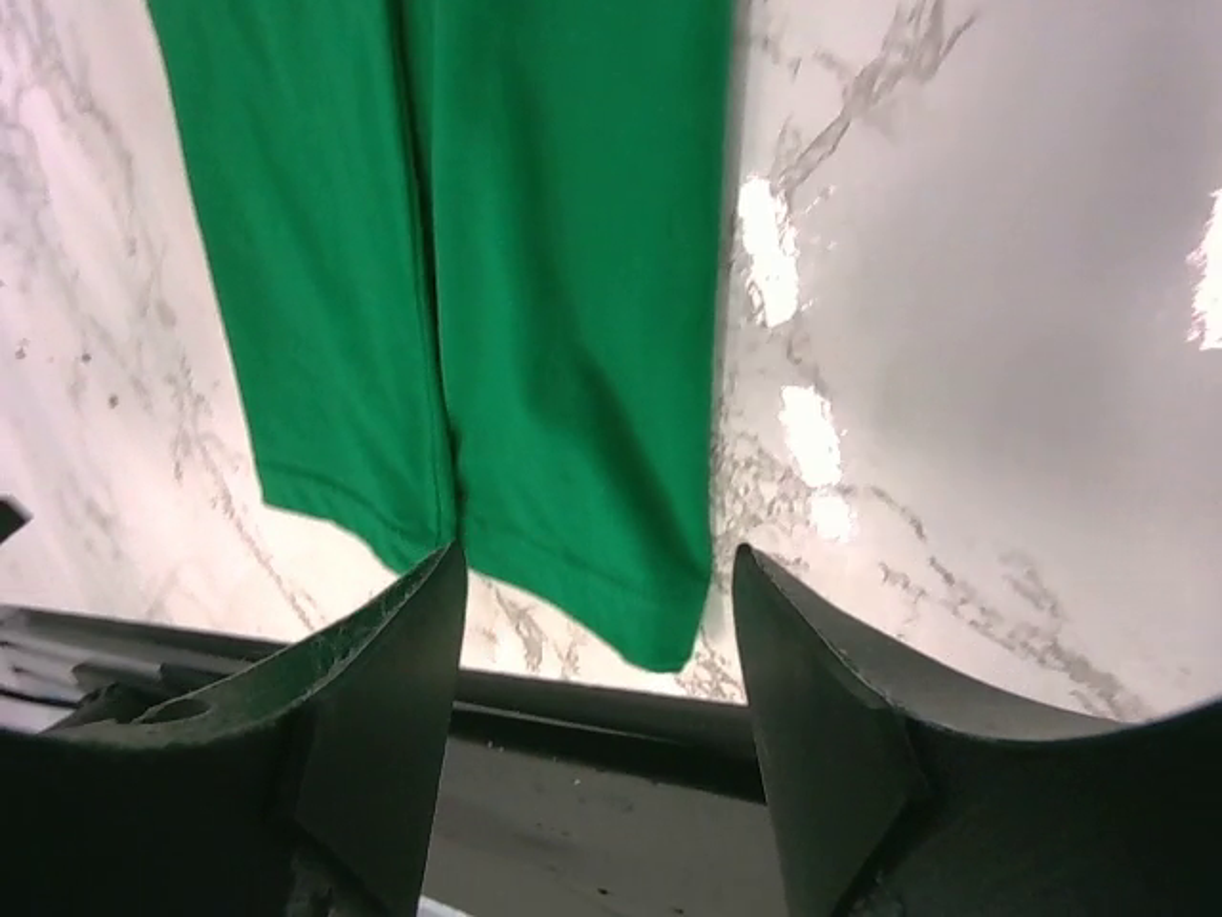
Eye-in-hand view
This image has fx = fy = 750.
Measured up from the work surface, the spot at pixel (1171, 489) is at 0.00 m.
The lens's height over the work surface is 0.17 m.
